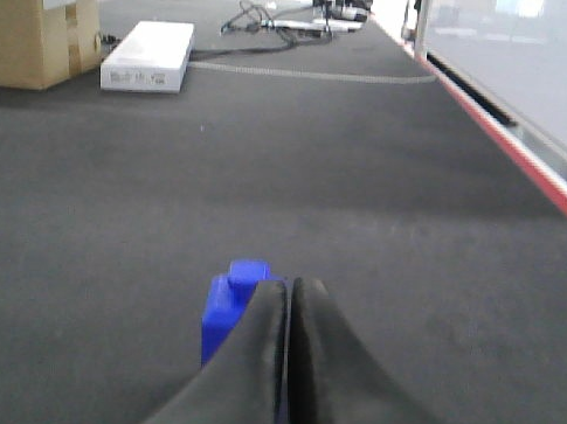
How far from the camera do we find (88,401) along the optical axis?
1.180ft

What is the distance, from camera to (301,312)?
0.108 metres

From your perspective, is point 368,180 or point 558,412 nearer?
point 558,412

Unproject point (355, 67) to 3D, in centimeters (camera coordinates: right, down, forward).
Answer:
(17.9, -35.9, 141.8)

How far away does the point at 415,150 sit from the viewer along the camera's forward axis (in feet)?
2.765

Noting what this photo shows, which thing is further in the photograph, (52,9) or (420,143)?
(52,9)

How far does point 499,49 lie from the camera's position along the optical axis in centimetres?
107.1

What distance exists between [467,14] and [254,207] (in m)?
0.939

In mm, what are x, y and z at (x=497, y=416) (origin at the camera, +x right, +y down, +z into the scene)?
(132, 126, 369)

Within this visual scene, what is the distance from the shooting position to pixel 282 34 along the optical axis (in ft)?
6.016

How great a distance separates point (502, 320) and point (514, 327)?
0.011m

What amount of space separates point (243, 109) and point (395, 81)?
44.2 centimetres

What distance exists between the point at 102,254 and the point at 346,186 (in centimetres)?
30.7

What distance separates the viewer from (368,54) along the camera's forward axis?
1595 mm

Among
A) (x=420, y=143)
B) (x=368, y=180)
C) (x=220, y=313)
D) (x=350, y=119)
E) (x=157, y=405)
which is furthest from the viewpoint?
(x=350, y=119)

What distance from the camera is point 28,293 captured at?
0.457 m

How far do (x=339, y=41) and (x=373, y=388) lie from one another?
1812 mm

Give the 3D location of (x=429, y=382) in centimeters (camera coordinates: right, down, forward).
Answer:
(9.7, 11.3, 39.3)

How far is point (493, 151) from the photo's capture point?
856 millimetres

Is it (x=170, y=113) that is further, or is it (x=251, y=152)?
(x=170, y=113)

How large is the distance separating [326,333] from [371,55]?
5.125 ft

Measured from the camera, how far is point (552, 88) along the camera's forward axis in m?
0.828

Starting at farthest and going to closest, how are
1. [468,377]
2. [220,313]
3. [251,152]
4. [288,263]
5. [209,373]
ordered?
1. [251,152]
2. [288,263]
3. [468,377]
4. [220,313]
5. [209,373]
